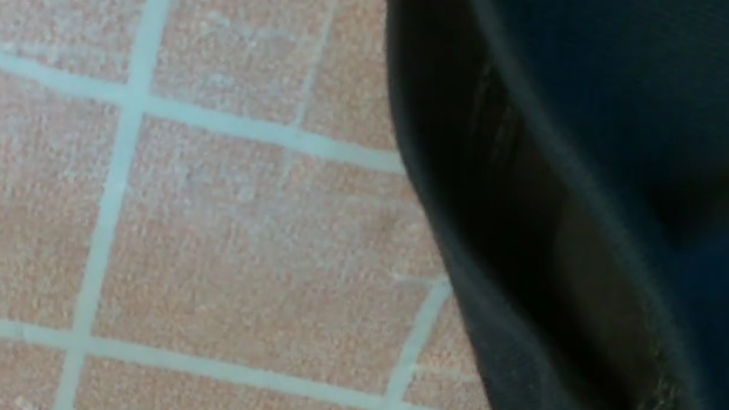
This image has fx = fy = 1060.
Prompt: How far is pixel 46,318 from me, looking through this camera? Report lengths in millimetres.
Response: 151mm

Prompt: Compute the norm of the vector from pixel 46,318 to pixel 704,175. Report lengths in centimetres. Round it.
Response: 9cm

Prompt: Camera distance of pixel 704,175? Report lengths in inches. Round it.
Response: 6in

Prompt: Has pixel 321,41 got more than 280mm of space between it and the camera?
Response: No

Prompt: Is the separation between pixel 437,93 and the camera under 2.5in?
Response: No

